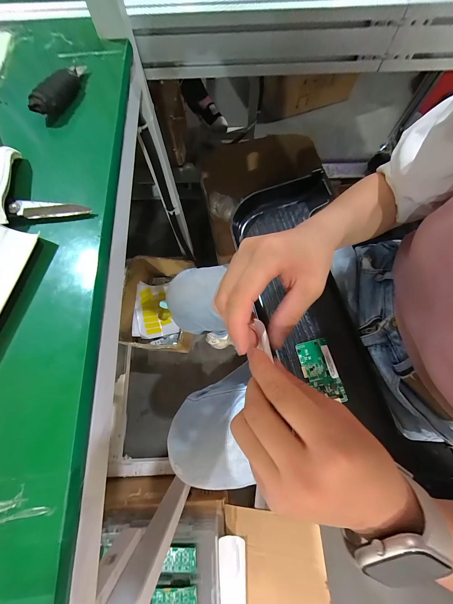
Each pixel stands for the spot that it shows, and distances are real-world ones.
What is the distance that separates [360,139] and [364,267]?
116.6 cm

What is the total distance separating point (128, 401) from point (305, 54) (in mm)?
1060

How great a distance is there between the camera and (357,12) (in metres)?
0.335

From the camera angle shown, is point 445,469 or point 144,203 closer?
point 445,469

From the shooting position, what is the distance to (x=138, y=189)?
1078 mm

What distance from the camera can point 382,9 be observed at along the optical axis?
33.2cm

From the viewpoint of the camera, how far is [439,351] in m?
0.245

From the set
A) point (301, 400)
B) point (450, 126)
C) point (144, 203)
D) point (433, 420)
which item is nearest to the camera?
point (301, 400)

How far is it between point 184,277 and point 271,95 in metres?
1.055

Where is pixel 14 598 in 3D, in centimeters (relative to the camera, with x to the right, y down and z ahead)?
(-14.0, 19.5, 15.6)

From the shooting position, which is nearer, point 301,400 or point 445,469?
point 301,400

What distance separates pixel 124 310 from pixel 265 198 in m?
0.693

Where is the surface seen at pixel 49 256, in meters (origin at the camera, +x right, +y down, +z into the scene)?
(-0.177, -0.046, 0.237)

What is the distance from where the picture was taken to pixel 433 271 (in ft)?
0.785

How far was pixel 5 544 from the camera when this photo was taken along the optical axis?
0.166 metres

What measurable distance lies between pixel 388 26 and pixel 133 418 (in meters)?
1.162

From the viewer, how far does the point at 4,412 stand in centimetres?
19.4

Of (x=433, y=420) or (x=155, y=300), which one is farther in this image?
(x=155, y=300)

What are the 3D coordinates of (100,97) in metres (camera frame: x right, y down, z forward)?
(-0.161, -0.262, 0.304)

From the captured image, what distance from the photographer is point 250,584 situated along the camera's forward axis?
1.974 ft

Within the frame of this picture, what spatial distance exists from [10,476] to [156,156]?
56.6cm

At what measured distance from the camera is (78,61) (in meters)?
0.320

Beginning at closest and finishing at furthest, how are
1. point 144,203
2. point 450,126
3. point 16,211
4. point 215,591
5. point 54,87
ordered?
point 450,126
point 16,211
point 54,87
point 215,591
point 144,203
